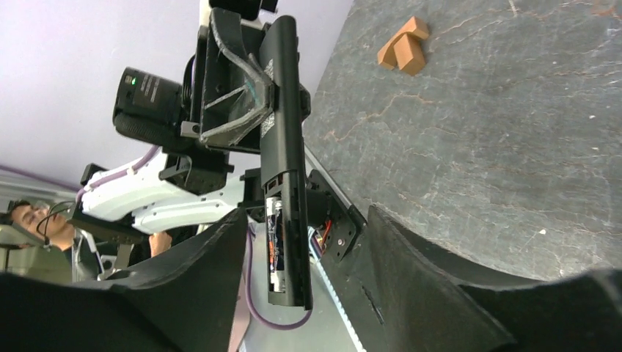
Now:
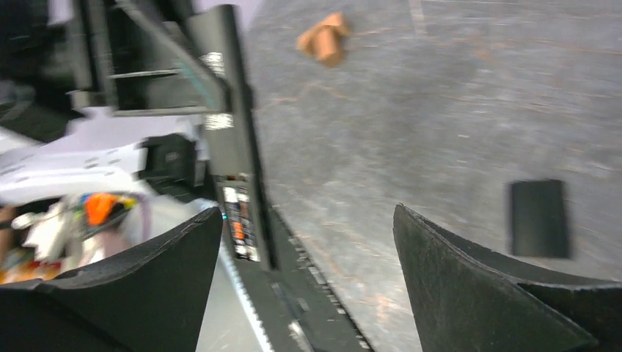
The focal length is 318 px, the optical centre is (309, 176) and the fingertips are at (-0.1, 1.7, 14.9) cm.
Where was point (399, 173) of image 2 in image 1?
[509, 174]
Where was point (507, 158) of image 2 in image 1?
out of view
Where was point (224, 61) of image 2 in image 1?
[275, 63]
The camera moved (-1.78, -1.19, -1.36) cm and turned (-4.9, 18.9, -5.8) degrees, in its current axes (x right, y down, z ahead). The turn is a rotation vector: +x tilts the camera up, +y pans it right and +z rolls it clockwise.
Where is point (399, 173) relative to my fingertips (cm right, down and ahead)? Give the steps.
Same point in image 1: (509, 174)
Lens distortion: small, but there's too little parallax to triangulate reliably
Depth by eye ≈ 34.7 cm
Right of the camera = (x − centre x) × depth / focal length = (399 − 309) × 34.7 / 318 = 9.8 cm
Down from the camera = (y − centre y) × depth / focal length = (173 − 176) × 34.7 / 318 = -0.3 cm
From the fingertips = (right, down, depth) − fingertips = (9.8, -0.3, 34.7) − (-0.1, 1.7, 14.9) = (9.9, -2.0, 19.8) cm
Would closing now pinch that exact spot? no
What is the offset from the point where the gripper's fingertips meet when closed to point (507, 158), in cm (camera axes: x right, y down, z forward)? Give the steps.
Same point in image 1: out of view, so can't triangulate
Depth by eye ≈ 28.1 cm
Right of the camera ≈ 17.7 cm
Down from the camera ≈ -1.6 cm
From the fingertips = (right, down, depth) − fingertips = (17.7, -1.6, 28.1) − (-0.1, 1.7, 14.9) = (17.8, -3.3, 13.2) cm
Would closing now pinch that exact spot? no
